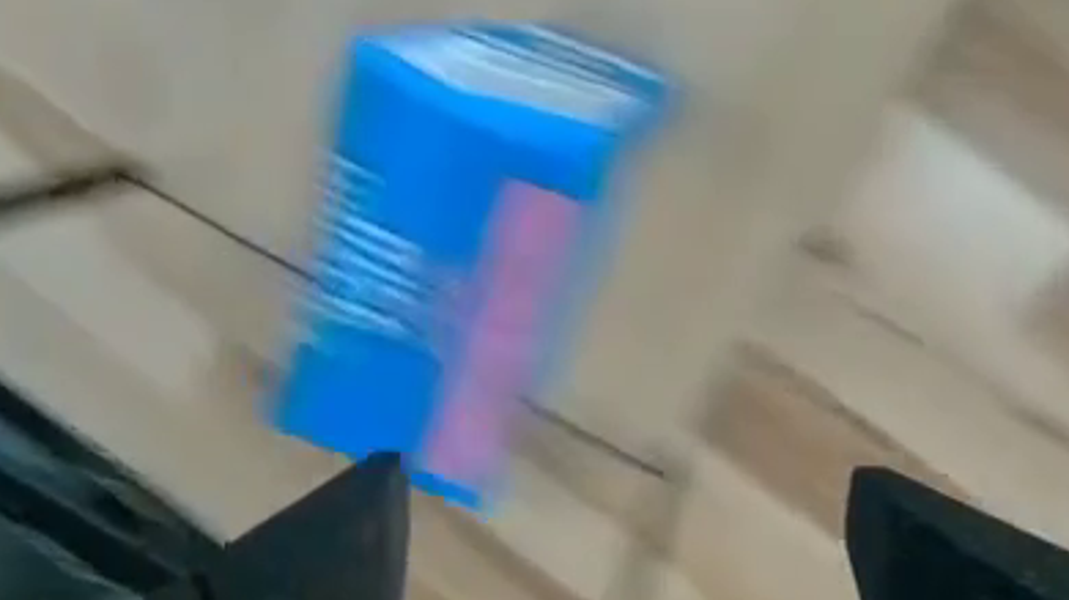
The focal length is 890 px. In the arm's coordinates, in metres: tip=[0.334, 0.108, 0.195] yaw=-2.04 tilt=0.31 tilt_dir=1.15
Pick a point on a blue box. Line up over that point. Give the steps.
Blue box: at (453, 258)
Going straight down, the gripper lands at: (774, 195)
Error right in the image ≈ -0.039 m
Error up in the image ≈ 0.019 m, after correcting for the viewing angle (in raw pixels, the point is below the landing spot)
Image right, in the arm's axes = (cos(yaw), sin(yaw)) = (cos(-2.04), sin(-2.04)) = (-0.452, -0.892)
Image up, in the arm's axes = (-sin(yaw), cos(yaw)) = (0.892, -0.452)
Move = error right · image right + error up · image up = -0.039 · (-0.452, -0.892) + 0.019 · (0.892, -0.452) = (0.035, 0.026) m
New position = tip + move = (0.334, 0.108) + (0.035, 0.026) = (0.369, 0.134) m
Distance to move = √(0.035² + 0.026²) = 0.044 m
Lined up to begin with (within 0.02 m)? 0.044 ≥ 0.02, so no
